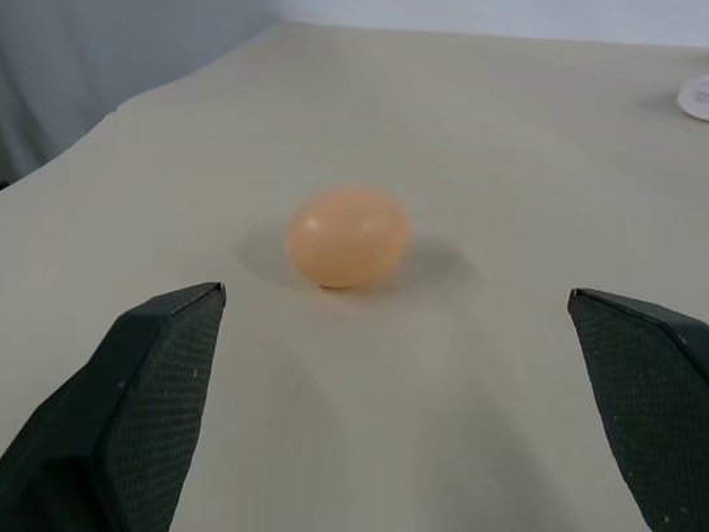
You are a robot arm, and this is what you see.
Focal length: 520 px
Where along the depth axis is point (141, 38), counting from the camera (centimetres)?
87.7 centimetres.
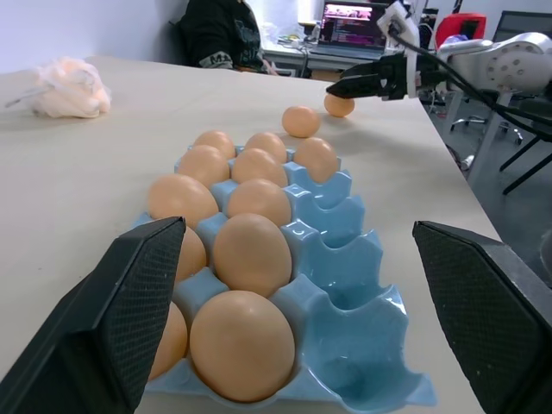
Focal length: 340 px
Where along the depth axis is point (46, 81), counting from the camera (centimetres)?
42.3 centimetres.
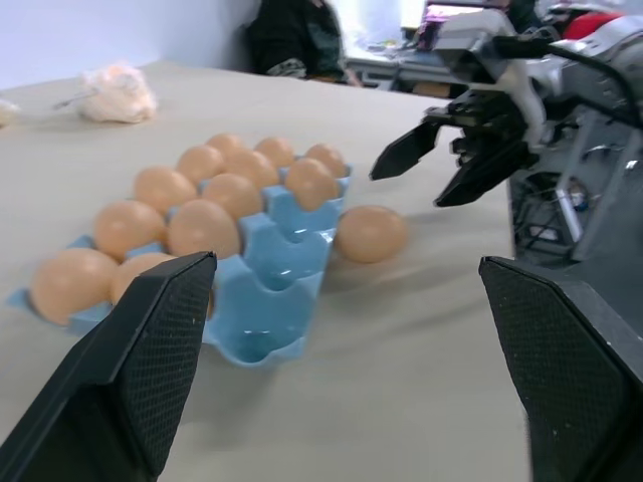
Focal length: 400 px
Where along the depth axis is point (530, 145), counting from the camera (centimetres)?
27.9 centimetres.
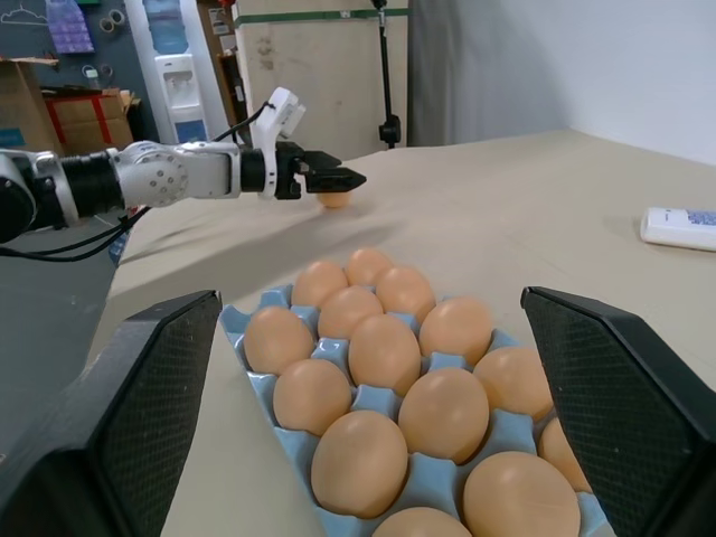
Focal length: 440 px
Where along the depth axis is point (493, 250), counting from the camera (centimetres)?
46.4 centimetres.
